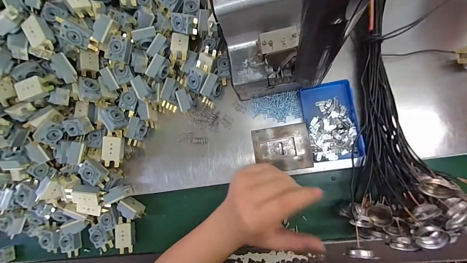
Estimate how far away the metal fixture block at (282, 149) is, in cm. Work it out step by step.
Edges: (254, 153), (310, 144)
Real span: about 8.4 cm
Apparent span = sqrt((310 - 254)^2 + (153 - 144)^2) = 57 px
Focal length: about 220 px
Distance from the camera = focal length * real span / apparent span = 220 * 8.4 / 57 = 32.4 cm
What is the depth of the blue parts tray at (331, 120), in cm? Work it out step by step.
Edges: (322, 83), (340, 159)
Real span: about 11.5 cm
Apparent span = sqrt((340 - 322)^2 + (159 - 83)^2) = 78 px
Distance from the camera = focal length * real span / apparent span = 220 * 11.5 / 78 = 32.4 cm
